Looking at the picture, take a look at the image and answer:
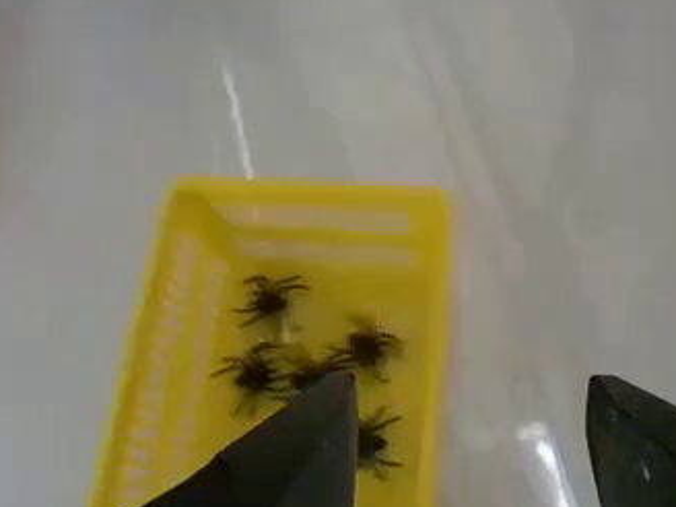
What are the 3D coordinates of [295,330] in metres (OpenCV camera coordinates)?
(-0.018, 0.034, 0.294)

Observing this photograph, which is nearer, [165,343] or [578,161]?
[165,343]

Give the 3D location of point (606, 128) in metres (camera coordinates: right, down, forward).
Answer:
(0.130, -0.061, 0.314)

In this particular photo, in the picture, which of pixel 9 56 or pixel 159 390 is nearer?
pixel 159 390

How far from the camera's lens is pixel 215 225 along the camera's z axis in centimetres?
28.7

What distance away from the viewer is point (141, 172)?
34.7 cm

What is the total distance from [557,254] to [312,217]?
0.363 ft

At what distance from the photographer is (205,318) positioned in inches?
11.37

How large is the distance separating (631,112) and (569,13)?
0.068 meters

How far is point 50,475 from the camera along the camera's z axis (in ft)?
0.948

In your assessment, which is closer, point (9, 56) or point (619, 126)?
point (619, 126)

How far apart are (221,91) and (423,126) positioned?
10.8 centimetres

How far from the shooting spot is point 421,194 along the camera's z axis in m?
0.251

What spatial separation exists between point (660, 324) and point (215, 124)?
0.771 ft

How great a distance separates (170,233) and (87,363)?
84mm

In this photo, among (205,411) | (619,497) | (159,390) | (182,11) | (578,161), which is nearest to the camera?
(619,497)

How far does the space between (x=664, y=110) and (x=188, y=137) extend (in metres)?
0.237

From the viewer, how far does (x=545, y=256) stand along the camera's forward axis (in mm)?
292

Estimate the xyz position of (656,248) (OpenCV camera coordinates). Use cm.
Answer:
(14.3, -0.3, 28.5)

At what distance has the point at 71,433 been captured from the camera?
295 mm

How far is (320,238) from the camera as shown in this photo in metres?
0.287

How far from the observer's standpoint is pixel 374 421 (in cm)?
27.1

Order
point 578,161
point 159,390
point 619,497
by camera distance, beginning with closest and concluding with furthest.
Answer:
point 619,497, point 159,390, point 578,161
